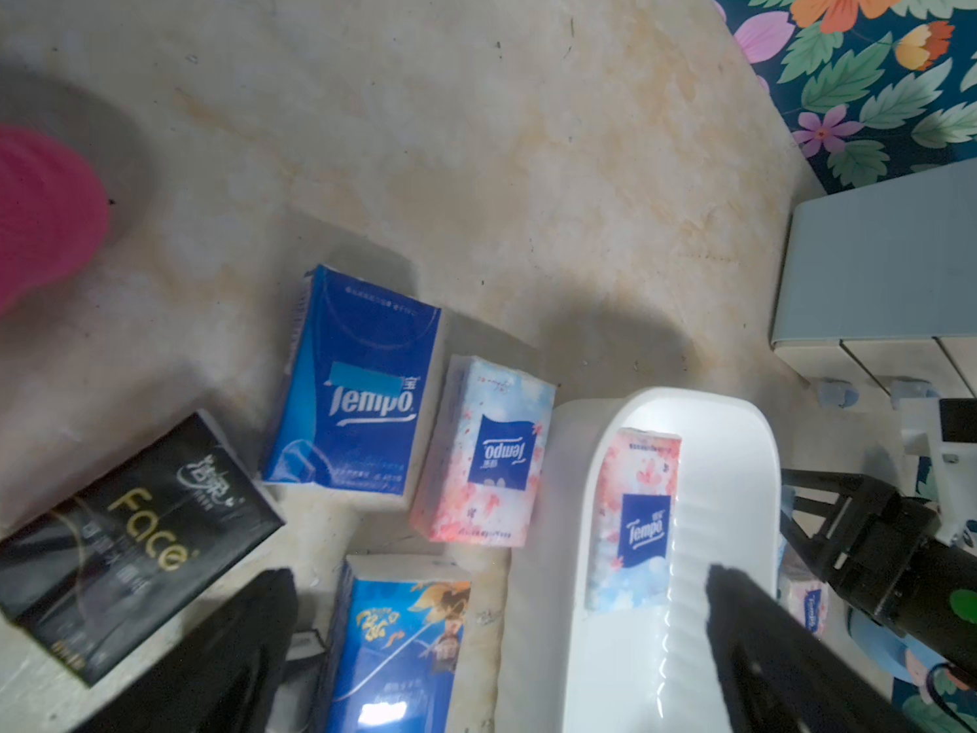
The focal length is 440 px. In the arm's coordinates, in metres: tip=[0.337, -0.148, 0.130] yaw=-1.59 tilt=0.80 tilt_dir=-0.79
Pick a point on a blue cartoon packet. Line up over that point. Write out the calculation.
Blue cartoon packet: at (404, 635)
Where the gripper would land: (376, 499)
Error right in the image ~ 0.012 m
Error up in the image ~ -0.050 m
Image right, in the arm's axes = (cos(yaw), sin(yaw)) = (cos(-1.59), sin(-1.59)) = (-0.019, -1.000)
Image up, in the arm's axes = (-sin(yaw), cos(yaw)) = (1.000, -0.019)
Move = error right * image right + error up * image up = 0.012 * (-0.019, -1.000) + (-0.050) * (1.000, -0.019) = (-0.050, -0.011) m
Goal = tip + move = (0.337, -0.148) + (-0.050, -0.011) = (0.287, -0.159) m
Length of the move = sqrt((-0.050)**2 + (-0.011)**2) = 0.051 m
Already lined up (within 0.02 m)? 0.051 >= 0.02, so no
